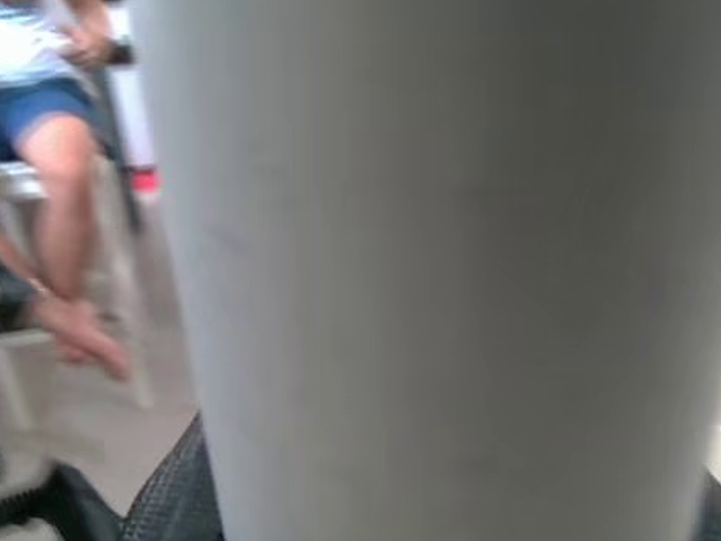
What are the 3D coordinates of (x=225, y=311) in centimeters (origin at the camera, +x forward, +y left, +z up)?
(5.3, 1.2, -0.4)

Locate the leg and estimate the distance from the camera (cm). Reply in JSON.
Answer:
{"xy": [458, 288], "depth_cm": 4.7}

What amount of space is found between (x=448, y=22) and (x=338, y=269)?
0.02 m

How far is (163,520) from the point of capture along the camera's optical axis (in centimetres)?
6.2

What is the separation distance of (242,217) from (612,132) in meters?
0.03

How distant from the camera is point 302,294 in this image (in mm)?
49

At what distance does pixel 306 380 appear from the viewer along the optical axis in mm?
52

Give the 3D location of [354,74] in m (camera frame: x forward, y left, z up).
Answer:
(0.042, 0.000, 0.013)

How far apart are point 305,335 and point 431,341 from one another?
10mm

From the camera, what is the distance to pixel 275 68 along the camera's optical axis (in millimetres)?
44

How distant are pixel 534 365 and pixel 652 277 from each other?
11 mm

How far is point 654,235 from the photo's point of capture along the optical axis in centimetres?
4.6

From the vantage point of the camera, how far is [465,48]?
0.134ft

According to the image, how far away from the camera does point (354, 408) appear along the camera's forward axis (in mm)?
52

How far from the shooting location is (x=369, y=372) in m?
0.05
